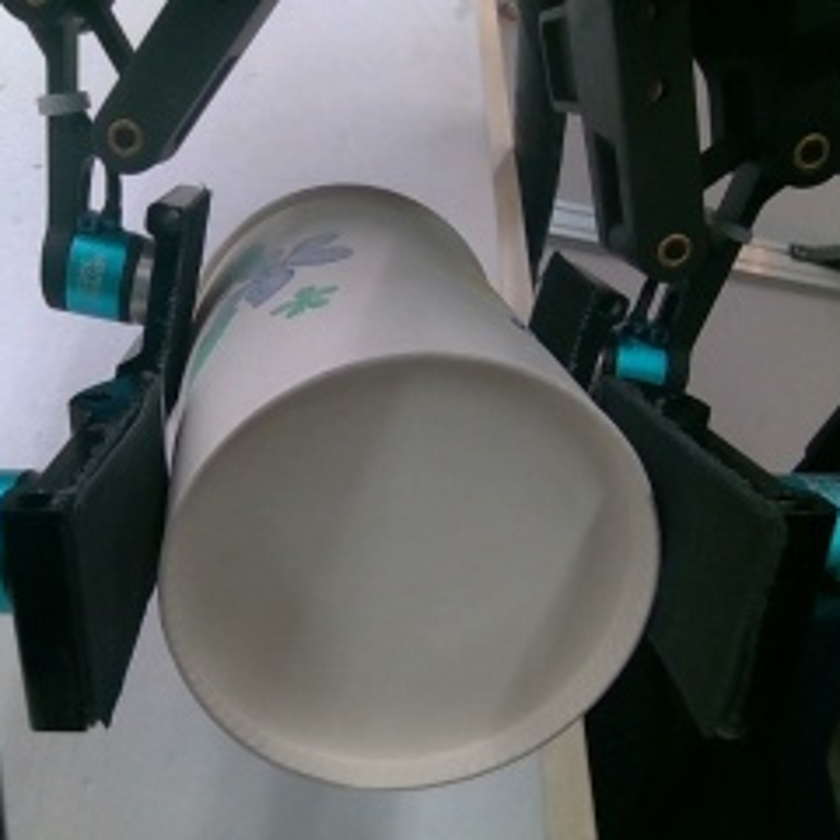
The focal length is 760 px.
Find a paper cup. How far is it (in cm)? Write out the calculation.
Pixel: (411, 544)
Endpoints: (179, 660), (551, 357)
Size in pixels = sqrt((551 - 179)**2 + (660 - 357)**2) = 480 px
Physical size ~ 4.9 cm
Depth = focal length * physical size / size in pixels = 760 * 4.9 / 480 = 7.8 cm
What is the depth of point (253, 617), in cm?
7.9
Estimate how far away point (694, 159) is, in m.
0.11
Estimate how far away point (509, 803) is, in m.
0.17
